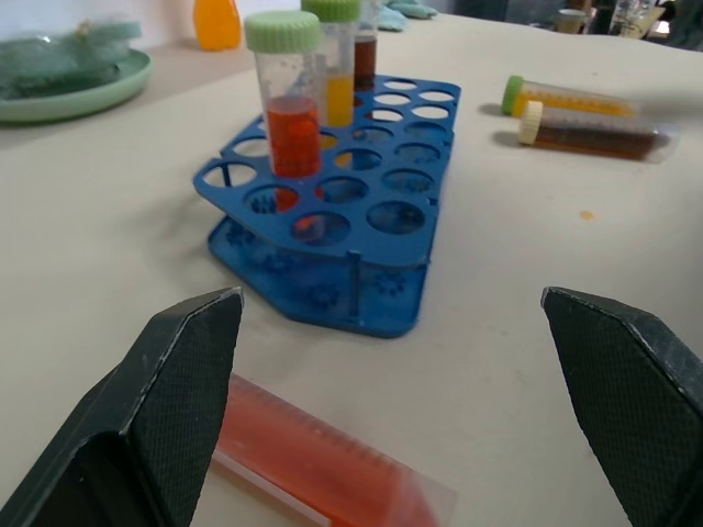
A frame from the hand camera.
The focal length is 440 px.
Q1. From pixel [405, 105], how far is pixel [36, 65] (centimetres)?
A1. That's roughly 34.4cm.

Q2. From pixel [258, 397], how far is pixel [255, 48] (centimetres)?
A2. That's roughly 14.5cm.

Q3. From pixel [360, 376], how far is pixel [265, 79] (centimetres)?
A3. That's roughly 13.9cm.

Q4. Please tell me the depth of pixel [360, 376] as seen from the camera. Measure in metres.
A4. The depth is 0.179m.

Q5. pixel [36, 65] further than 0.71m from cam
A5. no

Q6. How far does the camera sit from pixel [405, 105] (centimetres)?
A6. Maybe 30.5cm.

